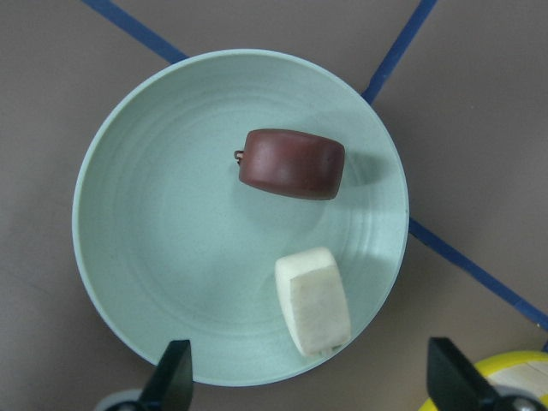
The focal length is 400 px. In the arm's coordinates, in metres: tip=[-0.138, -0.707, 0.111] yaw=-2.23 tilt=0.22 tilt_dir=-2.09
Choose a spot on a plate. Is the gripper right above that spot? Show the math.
Plate: at (180, 243)
Where the gripper would land: (261, 284)
Gap right in the picture ≈ -0.050 m
Gap up in the picture ≈ 0.029 m
Picture right, in the arm's axes = (cos(yaw), sin(yaw)) = (cos(-2.23), sin(-2.23)) = (-0.612, -0.790)
Picture up, in the arm's axes = (-sin(yaw), cos(yaw)) = (0.790, -0.612)
Move = gap right * picture right + gap up * picture up = -0.050 * (-0.612, -0.790) + 0.029 * (0.790, -0.612) = (0.054, 0.022) m
New position = tip + move = (-0.138, -0.707) + (0.054, 0.022) = (-0.084, -0.685) m
Distance to move = sqrt(0.054^2 + 0.022^2) = 0.058 m
Lined up (within 0.02 m)? 0.058 >= 0.02, so no
